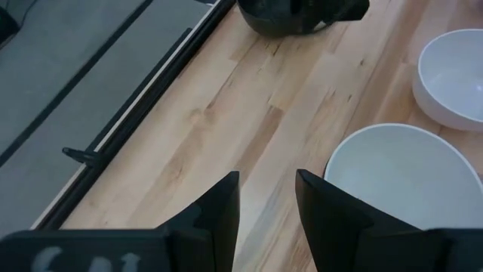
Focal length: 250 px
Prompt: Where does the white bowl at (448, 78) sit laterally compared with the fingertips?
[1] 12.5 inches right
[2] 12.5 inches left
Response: [1] 12.5 inches right

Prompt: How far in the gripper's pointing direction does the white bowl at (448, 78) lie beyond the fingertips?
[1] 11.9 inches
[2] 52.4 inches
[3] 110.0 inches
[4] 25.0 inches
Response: [1] 11.9 inches

